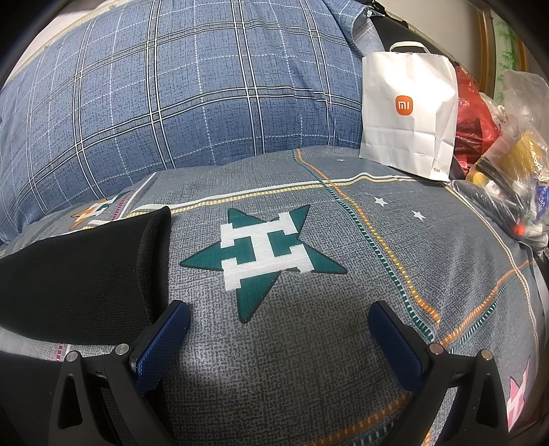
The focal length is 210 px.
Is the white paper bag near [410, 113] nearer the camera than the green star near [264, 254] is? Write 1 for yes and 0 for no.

0

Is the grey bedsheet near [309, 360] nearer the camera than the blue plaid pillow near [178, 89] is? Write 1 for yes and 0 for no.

1

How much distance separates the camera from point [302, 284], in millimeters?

approx. 125 mm

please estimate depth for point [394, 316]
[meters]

approx. 0.085 m

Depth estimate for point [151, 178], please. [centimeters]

approx. 27.2 cm

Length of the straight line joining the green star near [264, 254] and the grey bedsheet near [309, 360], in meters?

approx. 0.075 m

